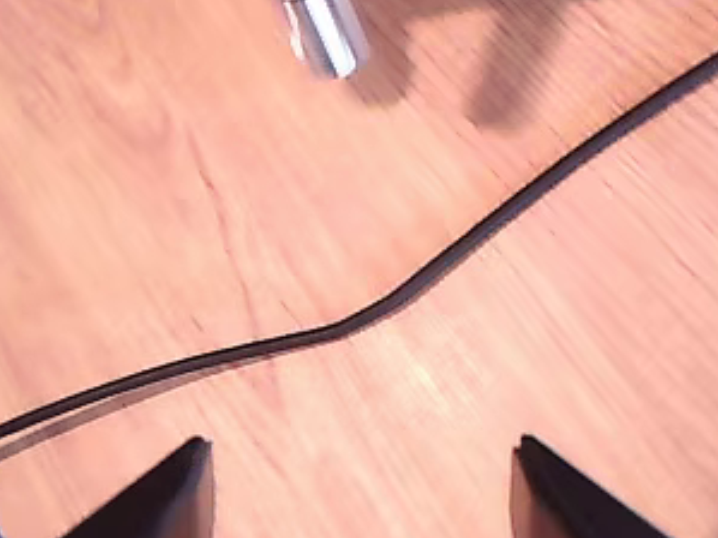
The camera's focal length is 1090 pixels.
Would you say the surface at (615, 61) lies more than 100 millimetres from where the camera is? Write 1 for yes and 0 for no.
1
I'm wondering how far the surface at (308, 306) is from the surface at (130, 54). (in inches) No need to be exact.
4 inches
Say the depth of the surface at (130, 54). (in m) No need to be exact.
0.34 metres
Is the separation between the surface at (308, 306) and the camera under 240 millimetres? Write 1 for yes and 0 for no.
0
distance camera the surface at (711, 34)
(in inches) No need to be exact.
11 inches
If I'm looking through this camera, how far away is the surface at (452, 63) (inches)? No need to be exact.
12 inches
